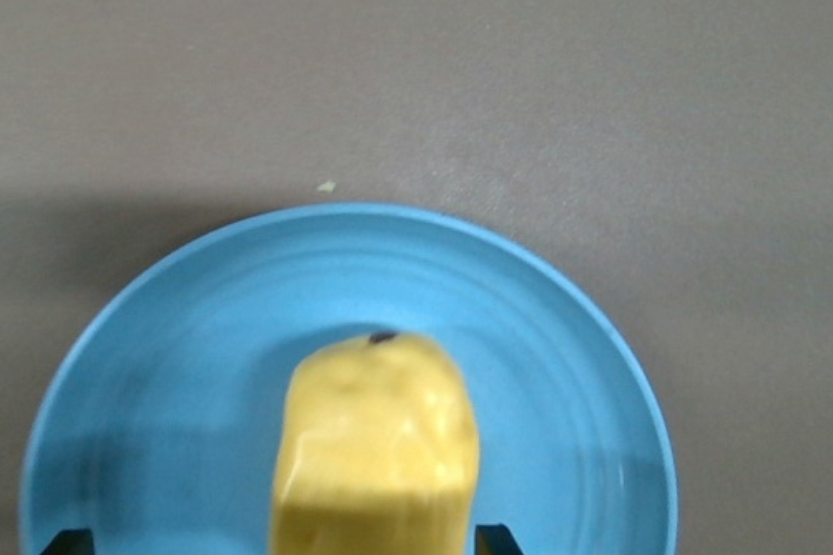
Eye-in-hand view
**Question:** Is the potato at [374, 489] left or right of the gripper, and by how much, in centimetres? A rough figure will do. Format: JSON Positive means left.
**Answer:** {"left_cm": -2}

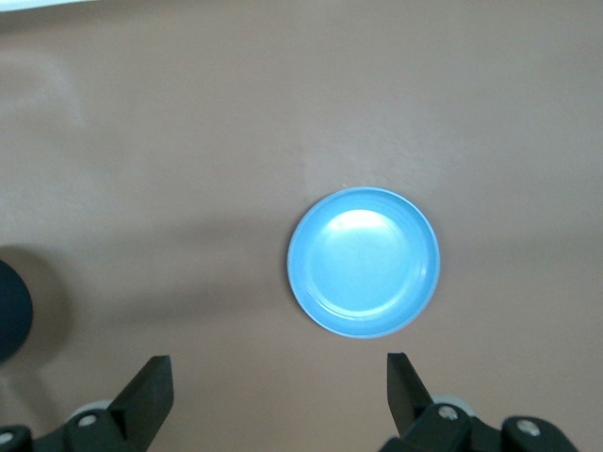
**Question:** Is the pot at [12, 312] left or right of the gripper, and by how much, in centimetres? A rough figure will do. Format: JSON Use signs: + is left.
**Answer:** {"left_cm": 34}

